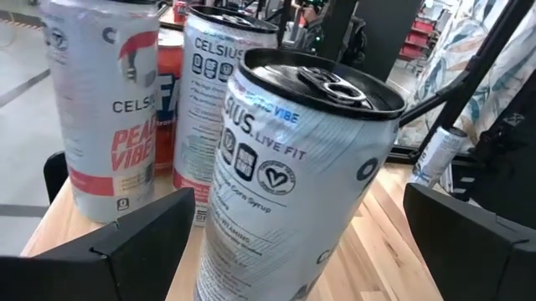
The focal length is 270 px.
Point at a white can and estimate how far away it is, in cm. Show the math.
Location: (447, 140)
Endpoints: (425, 149), (448, 165)
Size in pixels = sqrt((448 - 425)^2 + (165 - 149)^2) = 28 px
Real size: about 5.8 cm
Depth = focal length * real size / size in pixels = 270 * 5.8 / 28 = 55.9 cm
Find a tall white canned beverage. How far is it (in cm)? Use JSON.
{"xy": [101, 32], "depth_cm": 13.3}
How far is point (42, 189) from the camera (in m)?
1.393
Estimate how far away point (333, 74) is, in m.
0.111
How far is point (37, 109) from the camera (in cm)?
194.6
